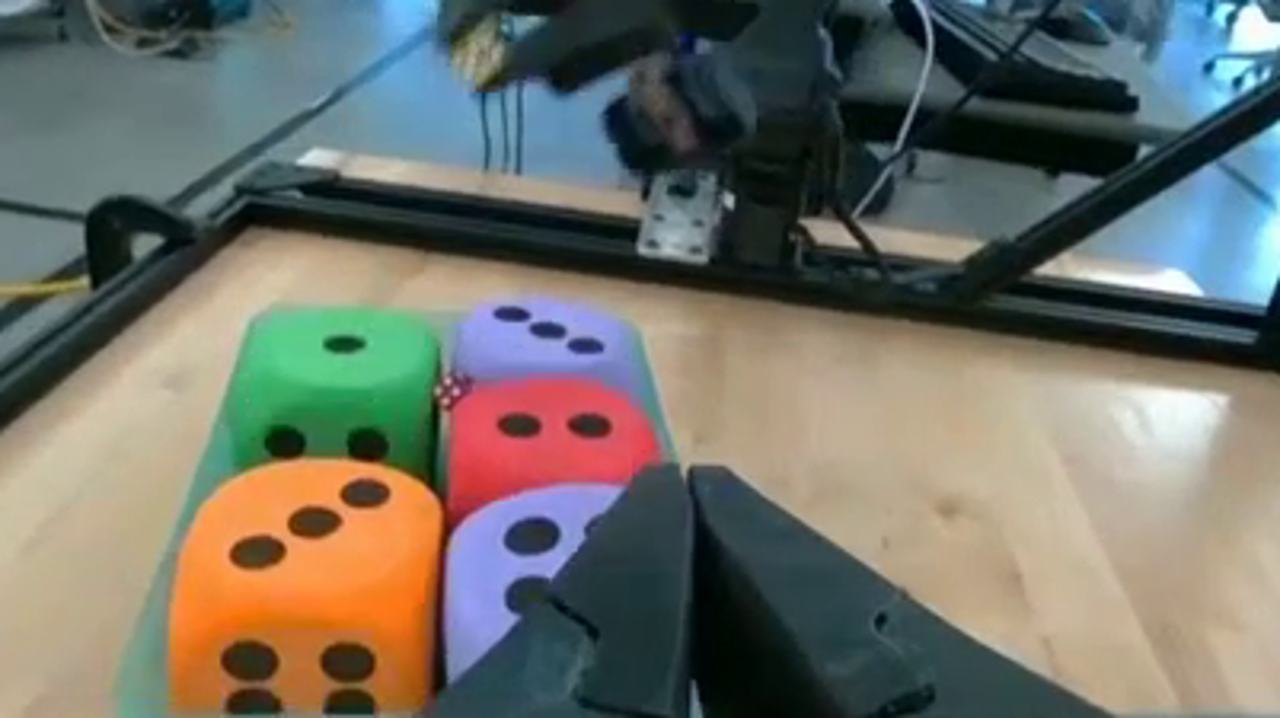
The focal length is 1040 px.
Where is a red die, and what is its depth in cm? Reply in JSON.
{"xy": [547, 432], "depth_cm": 39.5}
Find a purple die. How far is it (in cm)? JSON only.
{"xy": [525, 336], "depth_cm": 46.2}
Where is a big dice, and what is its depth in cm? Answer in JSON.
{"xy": [311, 550], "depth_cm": 32.3}
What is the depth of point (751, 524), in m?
0.09
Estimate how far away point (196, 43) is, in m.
4.53
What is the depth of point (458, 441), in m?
0.39
